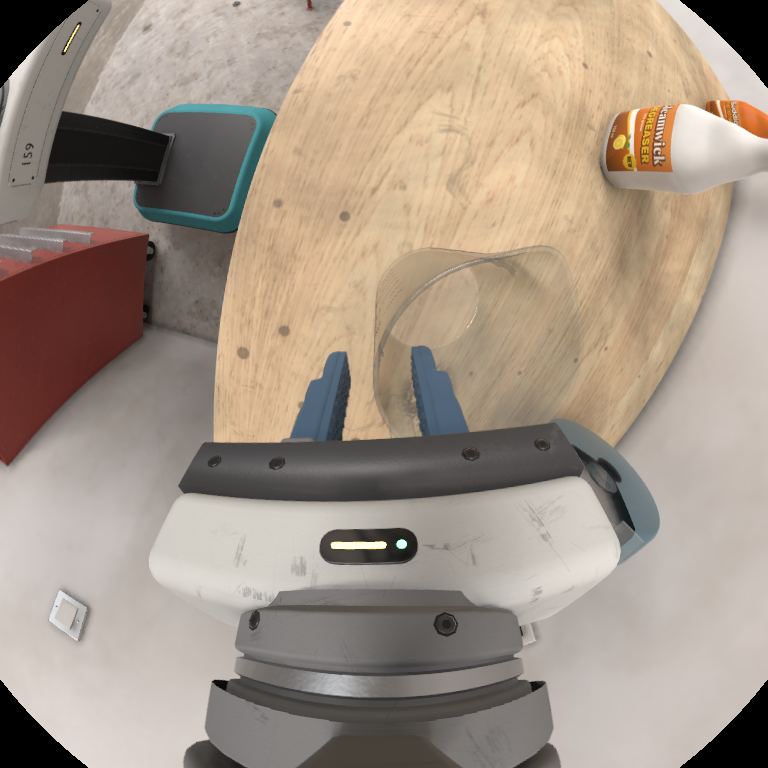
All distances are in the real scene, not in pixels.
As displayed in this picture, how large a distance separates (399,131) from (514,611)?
29.3 centimetres

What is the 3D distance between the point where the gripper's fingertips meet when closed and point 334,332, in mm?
125

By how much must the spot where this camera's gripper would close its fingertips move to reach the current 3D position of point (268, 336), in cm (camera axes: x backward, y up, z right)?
(-10.6, 3.6, -11.1)

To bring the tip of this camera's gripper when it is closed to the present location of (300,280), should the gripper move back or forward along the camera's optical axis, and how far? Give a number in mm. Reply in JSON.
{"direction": "forward", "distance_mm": 81}

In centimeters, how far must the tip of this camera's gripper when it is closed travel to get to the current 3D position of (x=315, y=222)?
14.9

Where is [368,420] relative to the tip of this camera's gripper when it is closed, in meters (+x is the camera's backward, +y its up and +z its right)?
(-0.169, -0.053, -0.016)

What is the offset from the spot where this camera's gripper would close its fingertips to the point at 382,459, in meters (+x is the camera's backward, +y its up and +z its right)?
(0.092, -0.030, 0.002)

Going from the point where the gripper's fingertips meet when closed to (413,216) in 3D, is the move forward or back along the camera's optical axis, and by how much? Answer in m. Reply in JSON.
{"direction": "forward", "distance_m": 0.059}

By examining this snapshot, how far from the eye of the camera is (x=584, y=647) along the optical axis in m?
0.28

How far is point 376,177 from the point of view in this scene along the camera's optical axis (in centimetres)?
20.2

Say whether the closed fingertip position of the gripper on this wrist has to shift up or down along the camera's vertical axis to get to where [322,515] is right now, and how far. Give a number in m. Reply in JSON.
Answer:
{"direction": "down", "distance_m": 0.039}

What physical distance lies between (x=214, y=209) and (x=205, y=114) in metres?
0.34

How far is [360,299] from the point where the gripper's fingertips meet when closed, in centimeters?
11.8

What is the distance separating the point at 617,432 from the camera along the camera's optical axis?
0.40 meters

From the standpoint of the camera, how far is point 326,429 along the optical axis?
4.06 inches

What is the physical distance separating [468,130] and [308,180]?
0.15 m

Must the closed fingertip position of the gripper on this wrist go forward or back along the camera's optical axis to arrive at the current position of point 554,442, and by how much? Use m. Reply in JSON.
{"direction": "back", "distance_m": 0.094}

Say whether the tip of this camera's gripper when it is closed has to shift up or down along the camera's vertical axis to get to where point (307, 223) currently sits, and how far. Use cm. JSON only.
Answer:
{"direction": "up", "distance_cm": 12.6}

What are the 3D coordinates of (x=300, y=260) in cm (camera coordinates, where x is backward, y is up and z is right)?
(-23.5, 10.9, -7.4)

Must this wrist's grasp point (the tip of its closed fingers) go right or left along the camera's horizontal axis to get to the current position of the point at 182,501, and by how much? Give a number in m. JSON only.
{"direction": "left", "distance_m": 0.050}
